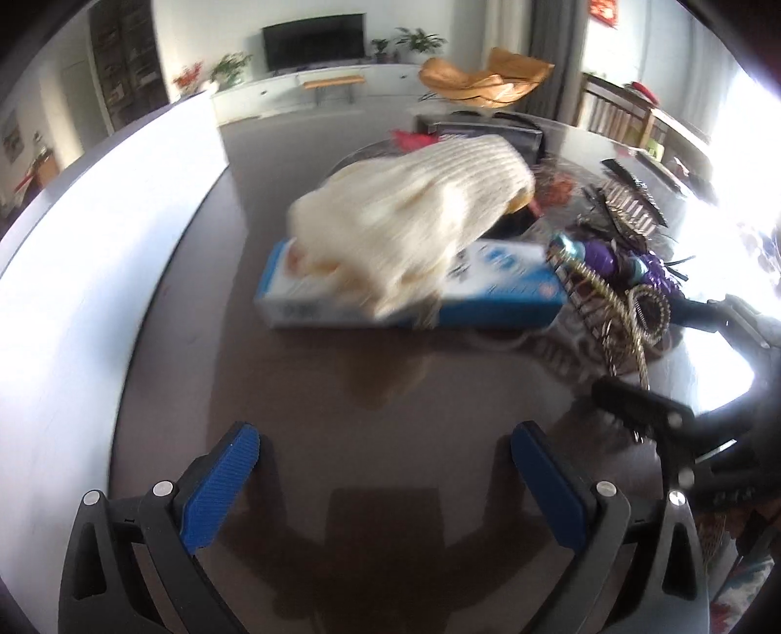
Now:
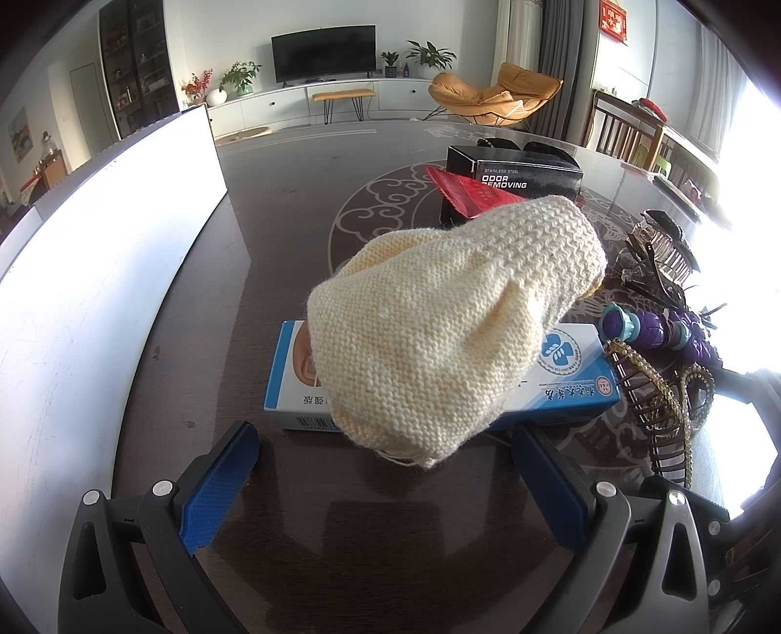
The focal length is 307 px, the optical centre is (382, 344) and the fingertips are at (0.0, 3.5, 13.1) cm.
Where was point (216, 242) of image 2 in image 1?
[217, 209]
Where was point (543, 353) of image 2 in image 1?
[488, 260]
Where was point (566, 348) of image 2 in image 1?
[510, 259]
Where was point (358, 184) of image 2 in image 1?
[343, 153]
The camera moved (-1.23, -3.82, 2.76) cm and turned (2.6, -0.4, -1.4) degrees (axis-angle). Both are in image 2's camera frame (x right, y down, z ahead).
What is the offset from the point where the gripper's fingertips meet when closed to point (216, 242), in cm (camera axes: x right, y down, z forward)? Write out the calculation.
Same point in image 1: (217, 209)
Lens distortion: too large to triangulate
Depth ≈ 21.1 cm
Right of the camera ≈ -13.3 cm
Down from the camera ≈ -8.2 cm
Offset = (right, down, depth) − fingertips = (-13.3, -8.2, 21.1) − (0.0, 3.5, 13.1) = (-13.3, -11.7, 8.0) cm
Between the fingers? no
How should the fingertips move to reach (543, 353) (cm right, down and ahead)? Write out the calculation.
Same point in image 1: (488, 260)
Lens distortion: too large to triangulate
Depth ≈ 11.6 cm
Right of the camera ≈ 6.7 cm
Down from the camera ≈ 0.4 cm
Offset = (right, down, depth) − fingertips = (6.7, 0.4, 11.6) − (0.0, 3.5, 13.1) = (6.7, -3.1, -1.5) cm
Between the fingers? no
